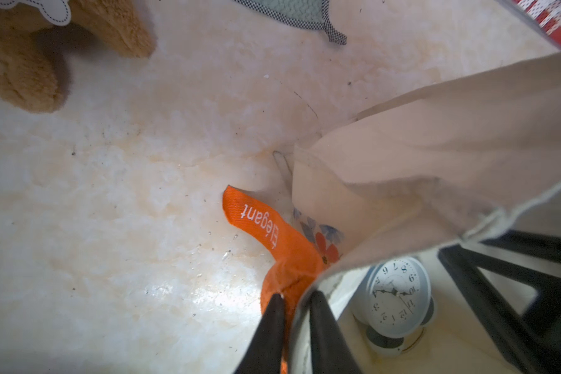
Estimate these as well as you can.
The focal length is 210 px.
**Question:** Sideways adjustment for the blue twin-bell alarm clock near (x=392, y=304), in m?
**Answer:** 0.131 m right.

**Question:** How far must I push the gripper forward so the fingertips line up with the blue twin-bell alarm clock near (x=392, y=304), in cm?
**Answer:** 12.2 cm.

